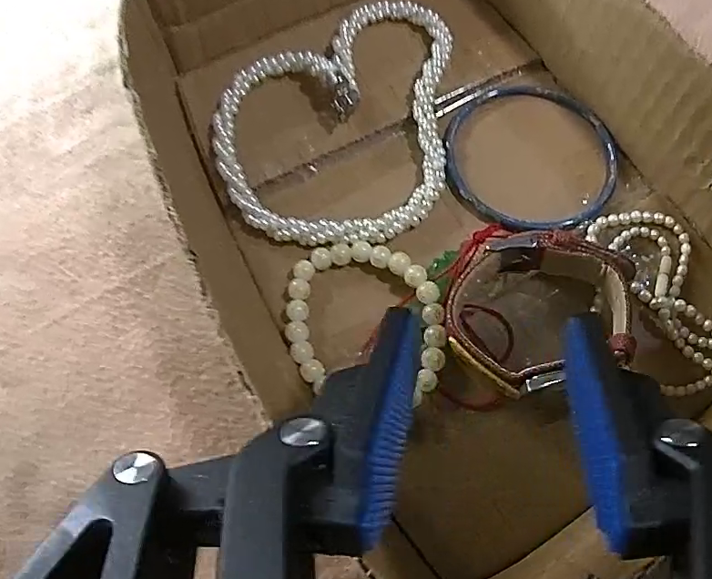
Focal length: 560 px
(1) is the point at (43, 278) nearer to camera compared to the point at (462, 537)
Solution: No.
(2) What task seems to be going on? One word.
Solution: Grasping
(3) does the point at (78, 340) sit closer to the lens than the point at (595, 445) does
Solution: No.
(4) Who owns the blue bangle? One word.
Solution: Unknown
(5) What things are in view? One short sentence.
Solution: A cardboard box holds a twisted pearl necklace, a blue bangle, a beaded bracelet, a brown strap band, red cord and a string of small beads, with a gripper in front.
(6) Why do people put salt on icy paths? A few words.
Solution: To melt the ice.
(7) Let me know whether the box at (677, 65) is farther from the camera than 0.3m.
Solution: No.
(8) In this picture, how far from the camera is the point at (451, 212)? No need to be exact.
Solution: Approximately 0.21m.
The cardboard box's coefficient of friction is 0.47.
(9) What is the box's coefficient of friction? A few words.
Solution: It is 0.47.
